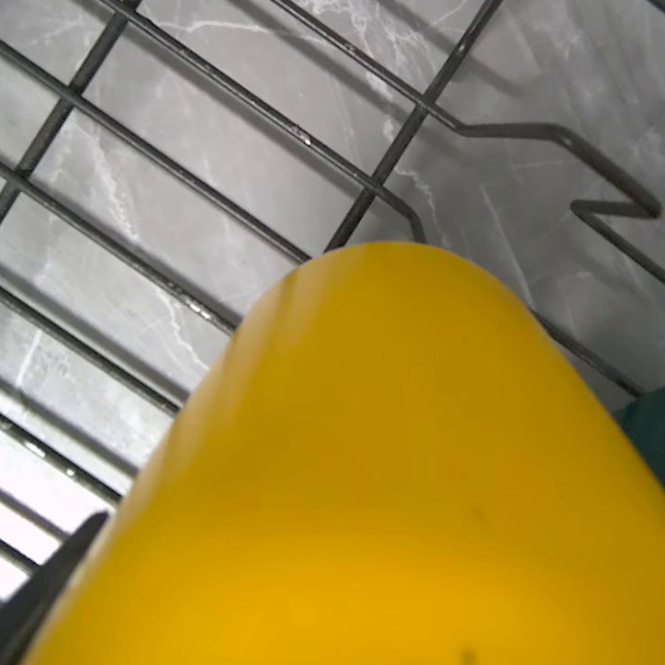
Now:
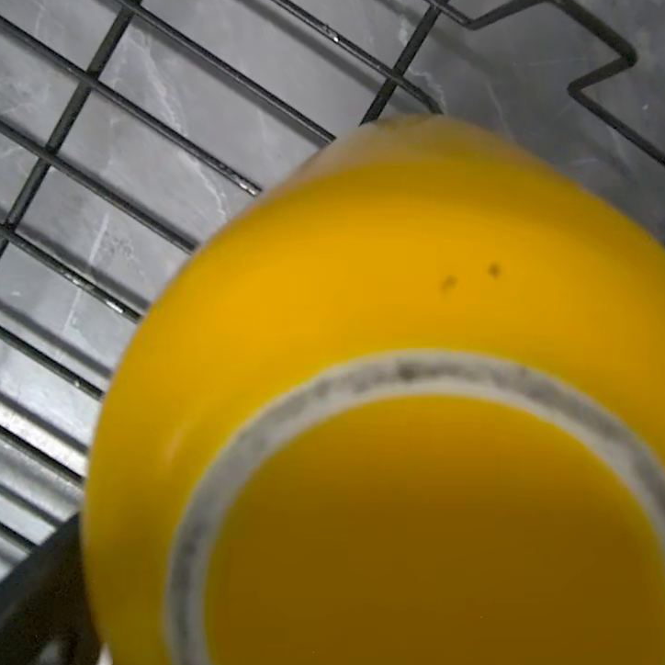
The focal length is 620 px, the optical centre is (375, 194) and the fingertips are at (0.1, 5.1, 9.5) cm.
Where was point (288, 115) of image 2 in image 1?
[252, 225]
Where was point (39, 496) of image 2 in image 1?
out of view
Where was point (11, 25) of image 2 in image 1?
out of view
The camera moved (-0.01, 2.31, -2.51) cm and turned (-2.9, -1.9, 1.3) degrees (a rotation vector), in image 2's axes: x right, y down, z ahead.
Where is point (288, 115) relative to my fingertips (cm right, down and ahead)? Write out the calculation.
Match in image 1: (252, 225)
Lens distortion: small, but non-square pixels can throw off triangulation
Depth by eye ≈ 19.8 cm
Right of the camera = (x − centre x) × depth / focal length = (288 − 375) × 19.8 / 620 = -2.8 cm
Down from the camera = (y − centre y) × depth / focal length = (115 − 194) × 19.8 / 620 = -2.5 cm
From the fingertips = (right, down, depth) − fingertips = (-2.8, -2.5, 19.8) − (0.1, 5.1, 9.5) = (-2.9, -7.6, 10.3) cm
Would closing now pinch that exact spot? no
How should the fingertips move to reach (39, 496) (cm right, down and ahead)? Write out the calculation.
Match in image 1: out of view, so can't triangulate
Depth by eye ≈ 21.5 cm
Right of the camera ≈ -11.7 cm
Down from the camera ≈ 9.8 cm
From the fingertips = (right, down, depth) − fingertips = (-11.7, 9.8, 21.5) − (0.1, 5.1, 9.5) = (-11.8, 4.7, 12.0) cm
Would closing now pinch that exact spot? no
